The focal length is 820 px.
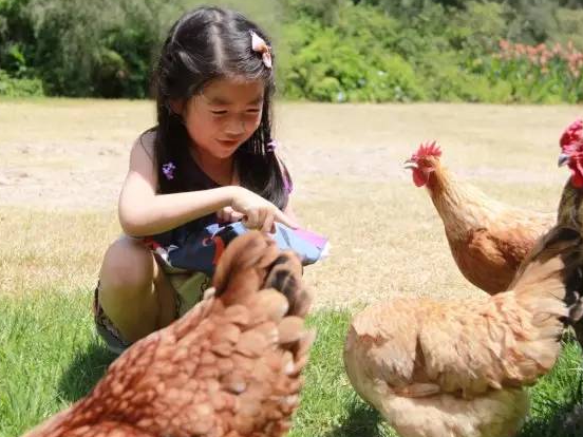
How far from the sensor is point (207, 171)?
3.63 meters

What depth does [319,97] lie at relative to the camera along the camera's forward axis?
17.3 meters

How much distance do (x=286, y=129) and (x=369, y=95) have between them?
203 inches

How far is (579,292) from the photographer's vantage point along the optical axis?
9.32ft

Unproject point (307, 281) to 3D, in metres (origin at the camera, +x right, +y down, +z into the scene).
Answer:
(0.11, 0.41, 5.28)

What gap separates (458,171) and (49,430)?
26.1ft

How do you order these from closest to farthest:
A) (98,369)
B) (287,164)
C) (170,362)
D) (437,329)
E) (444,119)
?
(170,362) < (437,329) < (98,369) < (287,164) < (444,119)

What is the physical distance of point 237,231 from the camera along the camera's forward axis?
336cm

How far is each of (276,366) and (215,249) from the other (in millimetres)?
1185

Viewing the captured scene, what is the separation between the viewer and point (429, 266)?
18.5 feet

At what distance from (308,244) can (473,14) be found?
18.8 metres

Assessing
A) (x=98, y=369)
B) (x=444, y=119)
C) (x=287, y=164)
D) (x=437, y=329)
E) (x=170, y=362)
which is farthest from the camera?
(x=444, y=119)

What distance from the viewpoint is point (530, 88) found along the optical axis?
1824cm

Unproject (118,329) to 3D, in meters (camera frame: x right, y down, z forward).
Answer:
(-0.75, 0.48, 3.56)

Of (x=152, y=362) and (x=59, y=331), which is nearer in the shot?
(x=152, y=362)

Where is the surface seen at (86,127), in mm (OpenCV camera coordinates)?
(-3163, -1408, 12663)

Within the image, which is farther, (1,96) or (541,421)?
(1,96)

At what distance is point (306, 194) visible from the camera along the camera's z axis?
8200mm

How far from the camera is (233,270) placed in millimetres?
2198

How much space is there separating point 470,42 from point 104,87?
29.1 ft

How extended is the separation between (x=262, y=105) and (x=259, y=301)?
1404mm

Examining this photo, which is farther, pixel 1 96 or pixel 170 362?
pixel 1 96

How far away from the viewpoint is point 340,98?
56.4 ft
